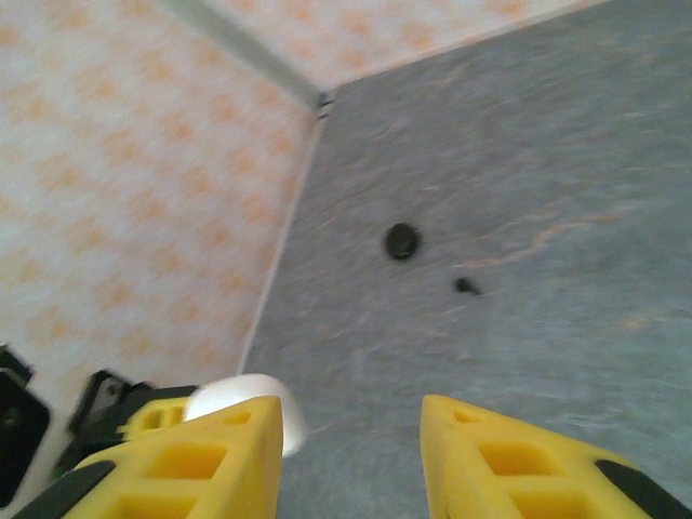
the spot at pixel column 375, row 396 depth (from camera):
50.6 cm
farther object (the spot at pixel column 262, row 464 | the spot at pixel column 348, row 468):
the spot at pixel column 348, row 468
true distance the spot at pixel column 375, row 396 to the spot at pixel column 69, row 174:
53.1 cm
farther-by the spot at pixel column 135, row 205 vs the spot at pixel column 646, row 151:
28.9 cm
